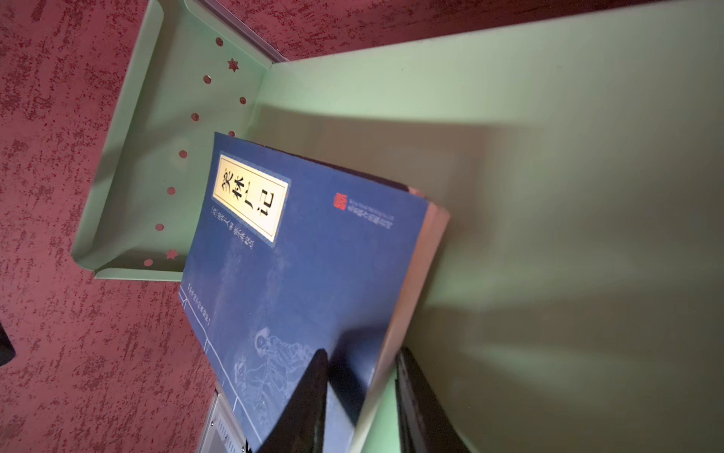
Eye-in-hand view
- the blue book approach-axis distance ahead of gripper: 3 centimetres
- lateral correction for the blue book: 2 centimetres left
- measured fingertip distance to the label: 11 centimetres
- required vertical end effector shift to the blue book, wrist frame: 3 centimetres up
